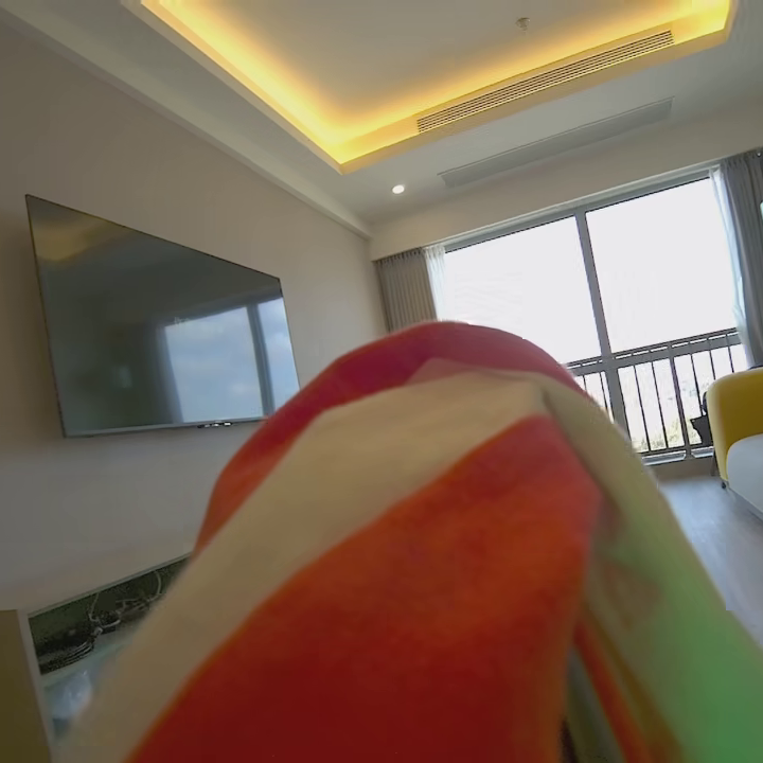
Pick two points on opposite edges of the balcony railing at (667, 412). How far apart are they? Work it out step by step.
Real span ≈ 70.9 cm
Endpoints: (653, 345), (676, 456)
Apparent span = sqrt((676 - 653)^2 + (456 - 345)^2) = 113 px
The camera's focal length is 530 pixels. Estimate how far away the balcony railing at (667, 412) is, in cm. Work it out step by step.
Distance from the camera = focal length * real span / apparent span = 530 * 70.9 / 113 = 332.5 cm
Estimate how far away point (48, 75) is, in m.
1.68
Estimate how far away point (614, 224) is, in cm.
337.1
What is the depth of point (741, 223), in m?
3.00
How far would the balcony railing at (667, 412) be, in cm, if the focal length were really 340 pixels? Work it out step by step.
Distance from the camera = focal length * real span / apparent span = 340 * 70.9 / 113 = 213.3 cm
